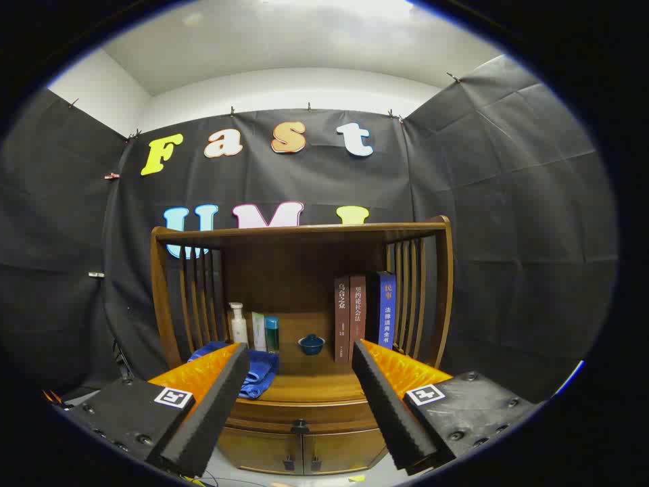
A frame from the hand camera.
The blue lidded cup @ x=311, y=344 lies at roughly 54.6 cm from the camera.
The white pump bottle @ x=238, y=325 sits 54.1 cm from the camera.
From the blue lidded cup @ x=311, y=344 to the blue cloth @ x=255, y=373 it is 21.5 cm.
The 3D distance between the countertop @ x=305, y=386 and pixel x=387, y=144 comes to 132.8 cm.
